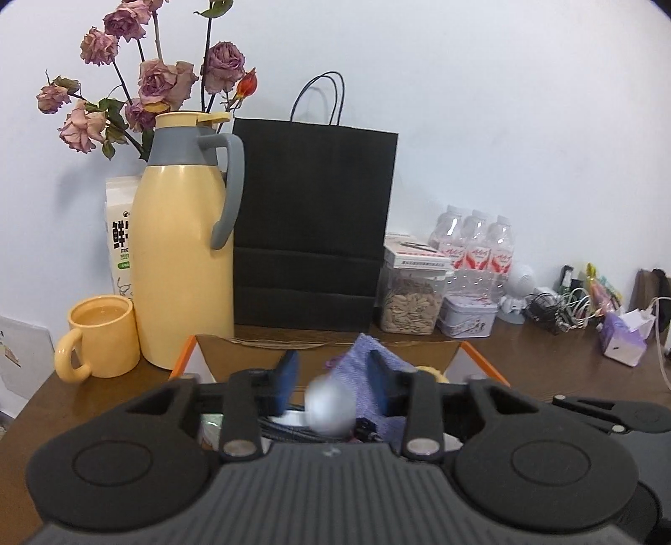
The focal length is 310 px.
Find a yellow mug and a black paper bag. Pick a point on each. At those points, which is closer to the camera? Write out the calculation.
Yellow mug: pixel (100, 335), depth ≈ 29.0 cm
Black paper bag: pixel (315, 231), depth ≈ 47.6 cm
Depths: 29.0 < 47.6
Closer to the camera: yellow mug
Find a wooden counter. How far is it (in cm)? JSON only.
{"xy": [545, 369], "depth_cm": 44.2}
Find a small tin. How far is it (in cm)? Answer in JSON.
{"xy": [468, 316], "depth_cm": 52.4}
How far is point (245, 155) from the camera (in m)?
0.434
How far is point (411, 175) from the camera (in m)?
0.571
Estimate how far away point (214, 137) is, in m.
0.292
